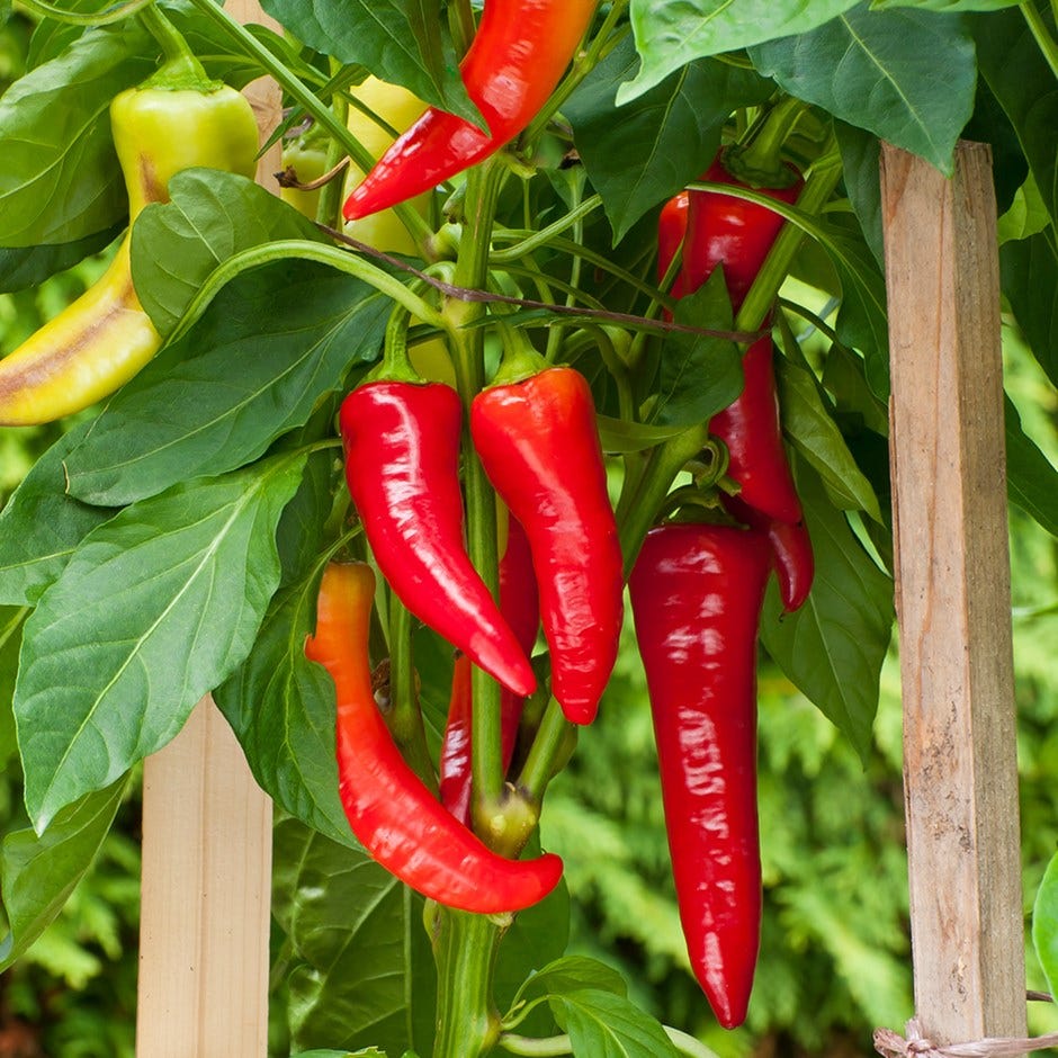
End to end, the red chili pepper seen at <707, 736> spans about 148 millimetres.
The length of the broad green leaf seen at <146, 629> is about 117 millimetres.
Of the wooden stake seen at <956, 595> and the red chili pepper seen at <707, 736>, the one farther from the camera is the red chili pepper.
From the image, the width of the wooden stake seen at <956, 595> is estimated at 26 millimetres.
